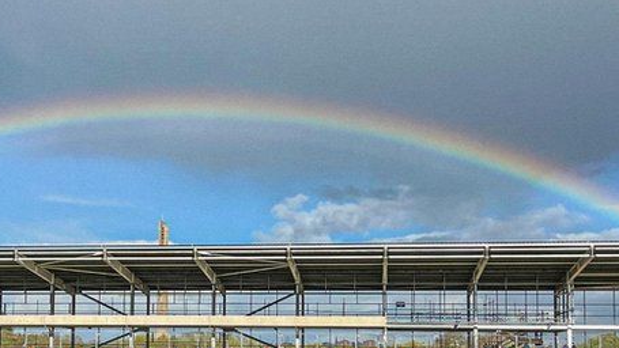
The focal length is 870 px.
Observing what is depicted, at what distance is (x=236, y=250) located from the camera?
78268 millimetres

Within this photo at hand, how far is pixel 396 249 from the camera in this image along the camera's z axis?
256ft

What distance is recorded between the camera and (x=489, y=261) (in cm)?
8083

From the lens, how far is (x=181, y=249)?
77.7 meters
